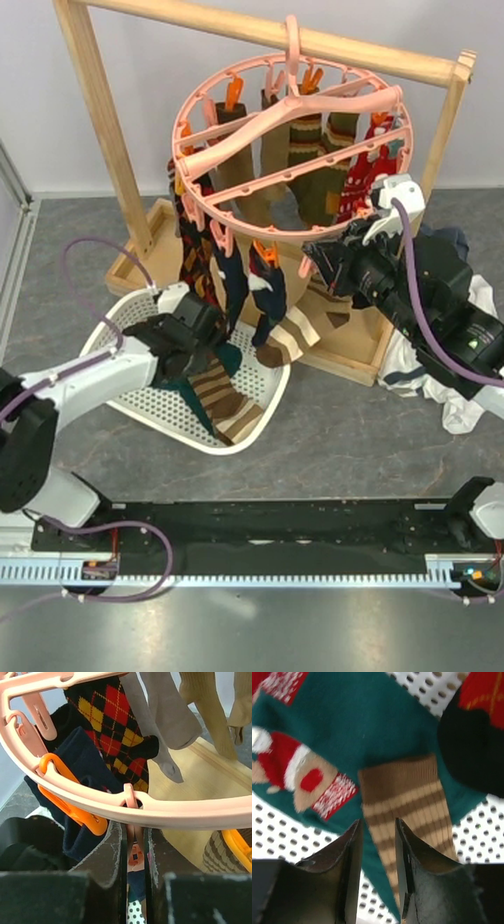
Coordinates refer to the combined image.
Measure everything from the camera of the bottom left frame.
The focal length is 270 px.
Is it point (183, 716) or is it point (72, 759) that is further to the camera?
point (183, 716)

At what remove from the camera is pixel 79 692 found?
28.7 centimetres

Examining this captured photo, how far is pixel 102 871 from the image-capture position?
0.079 m

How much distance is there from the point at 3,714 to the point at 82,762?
0.073 metres

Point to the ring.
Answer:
[213, 813]

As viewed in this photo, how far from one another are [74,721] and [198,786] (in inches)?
14.03

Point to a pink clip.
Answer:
[136, 857]

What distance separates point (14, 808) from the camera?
0.735 meters

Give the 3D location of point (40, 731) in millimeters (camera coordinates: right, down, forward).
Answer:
(-78, -61, 253)

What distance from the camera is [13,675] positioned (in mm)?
222

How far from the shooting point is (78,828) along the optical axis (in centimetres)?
20.7

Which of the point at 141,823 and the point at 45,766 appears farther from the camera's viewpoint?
the point at 45,766

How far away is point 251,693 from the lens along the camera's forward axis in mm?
359

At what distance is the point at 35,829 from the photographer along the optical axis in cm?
29.8

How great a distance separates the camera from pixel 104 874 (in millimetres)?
76

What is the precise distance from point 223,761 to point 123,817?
473 millimetres

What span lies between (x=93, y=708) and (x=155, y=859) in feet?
0.830

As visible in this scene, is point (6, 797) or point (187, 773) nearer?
point (187, 773)

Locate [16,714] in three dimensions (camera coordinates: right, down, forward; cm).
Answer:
(-7.7, -5.9, 19.4)
